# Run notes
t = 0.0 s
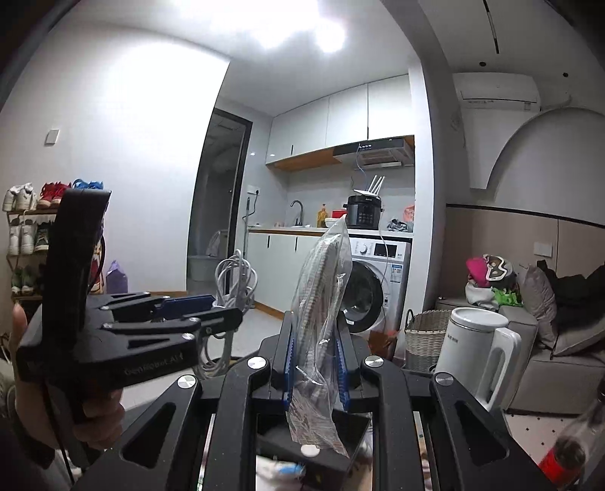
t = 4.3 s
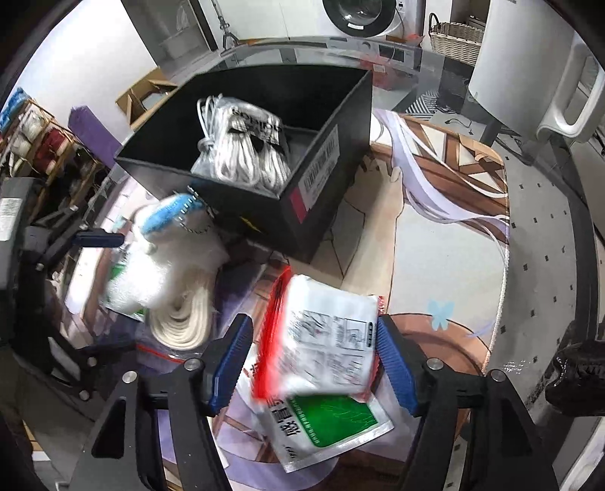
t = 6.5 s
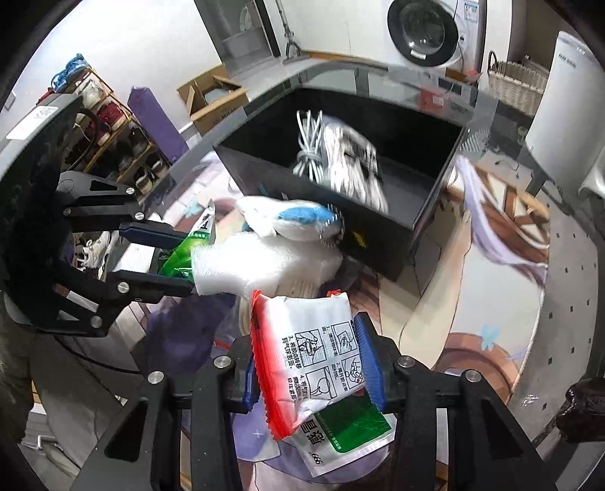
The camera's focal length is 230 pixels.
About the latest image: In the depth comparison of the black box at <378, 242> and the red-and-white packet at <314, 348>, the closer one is the red-and-white packet.
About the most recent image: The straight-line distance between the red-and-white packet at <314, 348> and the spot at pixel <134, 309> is 0.23 m.
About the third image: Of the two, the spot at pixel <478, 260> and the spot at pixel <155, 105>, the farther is the spot at pixel <155, 105>.
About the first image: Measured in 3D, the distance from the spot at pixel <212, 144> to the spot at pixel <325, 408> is 2.71 m.
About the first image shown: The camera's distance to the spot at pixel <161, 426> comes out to 0.05 m.
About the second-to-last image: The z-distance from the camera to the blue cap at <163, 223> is 0.09 m.
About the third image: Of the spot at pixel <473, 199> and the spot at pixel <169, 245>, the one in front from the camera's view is the spot at pixel <169, 245>.
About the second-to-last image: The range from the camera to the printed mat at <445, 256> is 0.14 m.
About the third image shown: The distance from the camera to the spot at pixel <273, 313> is 0.09 m.
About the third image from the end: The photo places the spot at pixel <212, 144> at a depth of 2.15 m.
